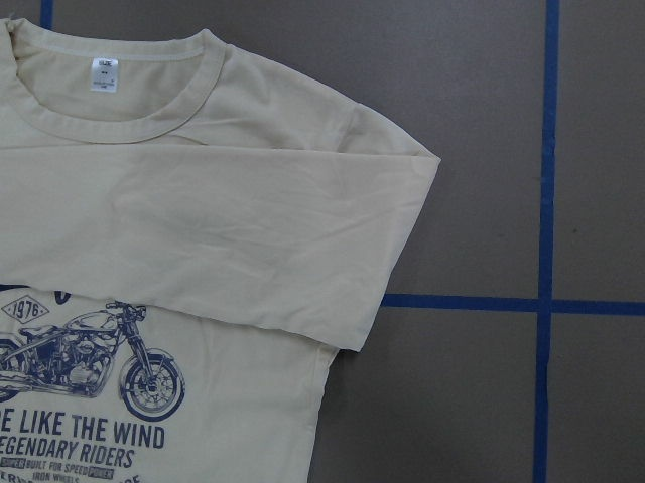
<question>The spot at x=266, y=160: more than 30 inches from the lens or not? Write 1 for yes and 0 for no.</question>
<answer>0</answer>
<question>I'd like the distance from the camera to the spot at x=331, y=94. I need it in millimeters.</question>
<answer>about 355 millimeters</answer>
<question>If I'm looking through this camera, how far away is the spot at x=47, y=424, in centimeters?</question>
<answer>about 35.7 centimeters</answer>
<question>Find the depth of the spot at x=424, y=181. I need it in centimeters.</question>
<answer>about 34.4 centimeters</answer>
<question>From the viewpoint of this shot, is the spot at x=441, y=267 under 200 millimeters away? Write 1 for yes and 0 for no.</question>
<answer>0</answer>
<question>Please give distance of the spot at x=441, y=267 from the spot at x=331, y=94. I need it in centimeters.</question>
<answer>about 15.6 centimeters</answer>
